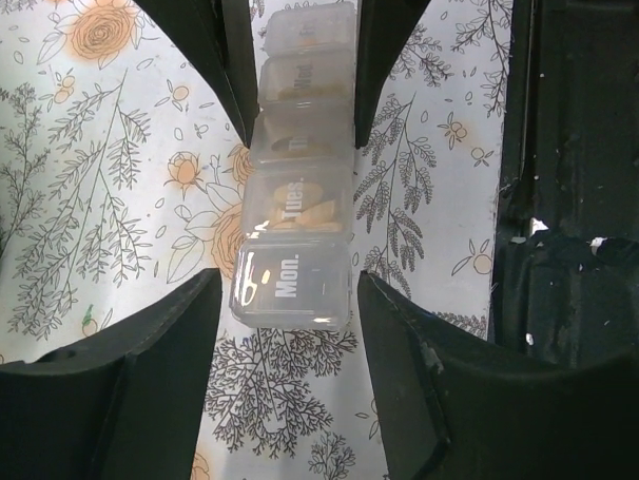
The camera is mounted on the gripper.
* **the pill organizer at 314,136 approach depth from the gripper tips:** 48 mm
* **the fern-and-flower table cover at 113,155 distance along gripper axis:** 93 mm
* **end effector tip to the lid at 288,285 distance:** 6 mm
* **fingertip-to-pill organizer at 314,136 lateral offset:** right by 9 mm
